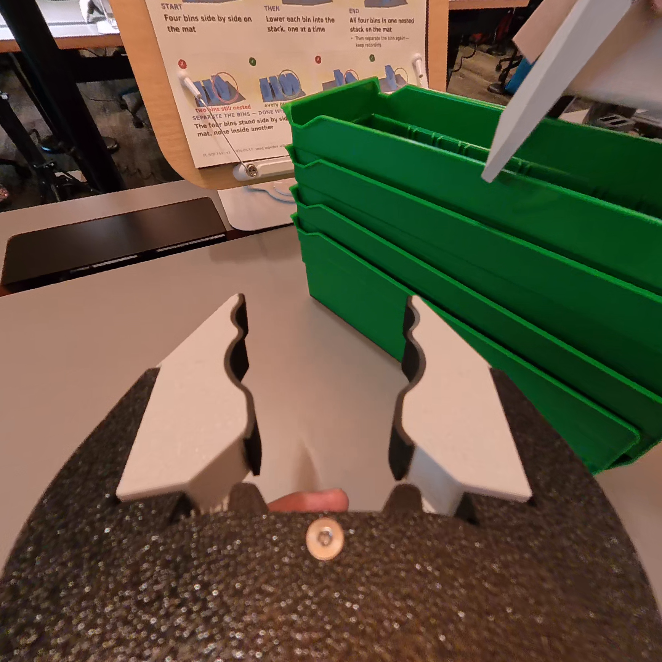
Work out which of the spot at x=596, y=423 and the spot at x=447, y=408 is closer to the camera. -> the spot at x=447, y=408
Work out which of the spot at x=182, y=76 and the spot at x=399, y=266 is closer to the camera. -> the spot at x=399, y=266
Work out which of the spot at x=475, y=204 and the spot at x=50, y=177 is closer to the camera. -> the spot at x=475, y=204
Depth to the spot at x=497, y=242, please. -> roughly 159 millimeters
Say how far the spot at x=447, y=408 is from the spot at x=475, y=204. -> roughly 128 millimeters
I'm wondering how far the spot at x=182, y=76 is from the spot at x=497, y=242. -> roughly 308 millimeters
